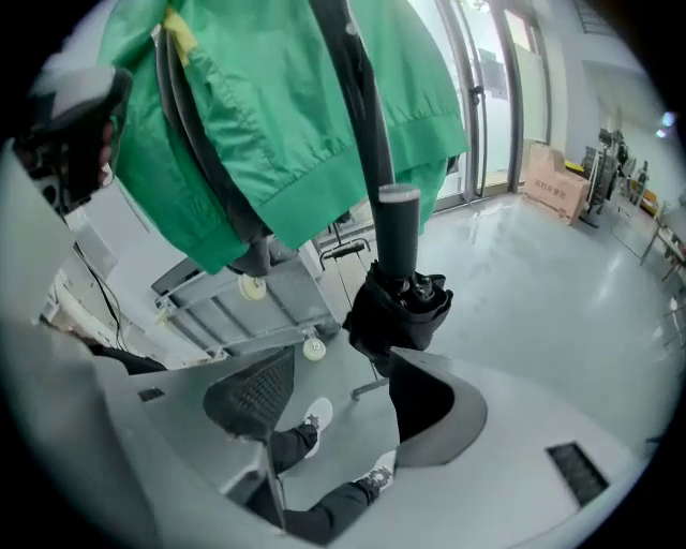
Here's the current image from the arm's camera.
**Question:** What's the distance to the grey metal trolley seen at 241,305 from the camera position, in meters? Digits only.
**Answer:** 0.70

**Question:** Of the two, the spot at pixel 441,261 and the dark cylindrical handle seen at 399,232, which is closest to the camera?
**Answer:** dark cylindrical handle seen at 399,232

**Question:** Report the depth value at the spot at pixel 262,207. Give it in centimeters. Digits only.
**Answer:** 17

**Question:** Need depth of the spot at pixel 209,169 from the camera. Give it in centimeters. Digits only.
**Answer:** 16

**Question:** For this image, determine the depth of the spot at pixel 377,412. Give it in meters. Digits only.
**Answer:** 0.57

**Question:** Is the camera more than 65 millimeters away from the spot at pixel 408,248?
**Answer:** Yes

